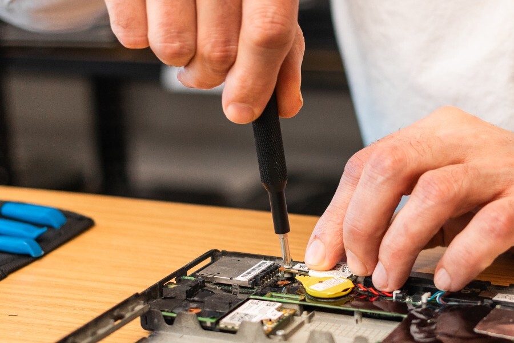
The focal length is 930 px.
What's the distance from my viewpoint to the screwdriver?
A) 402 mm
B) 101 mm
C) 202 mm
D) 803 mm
A
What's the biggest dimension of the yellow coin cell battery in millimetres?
24 mm.
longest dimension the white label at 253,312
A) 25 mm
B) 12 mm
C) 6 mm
A
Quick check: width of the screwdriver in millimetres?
12 mm.
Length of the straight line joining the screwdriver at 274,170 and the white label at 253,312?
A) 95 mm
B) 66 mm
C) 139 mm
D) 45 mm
B
